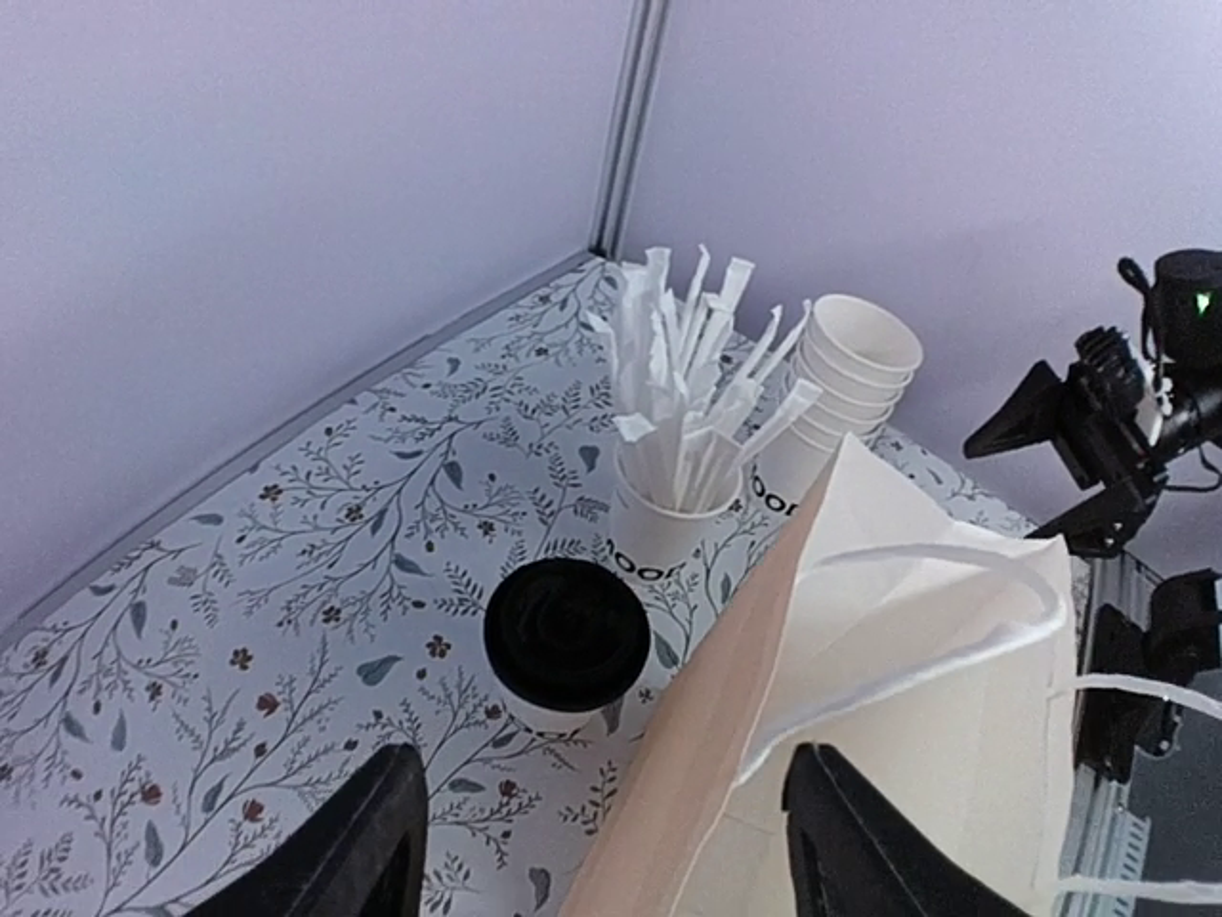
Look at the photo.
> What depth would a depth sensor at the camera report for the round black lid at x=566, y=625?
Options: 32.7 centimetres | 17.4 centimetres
32.7 centimetres
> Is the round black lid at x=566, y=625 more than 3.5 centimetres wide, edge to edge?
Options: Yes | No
Yes
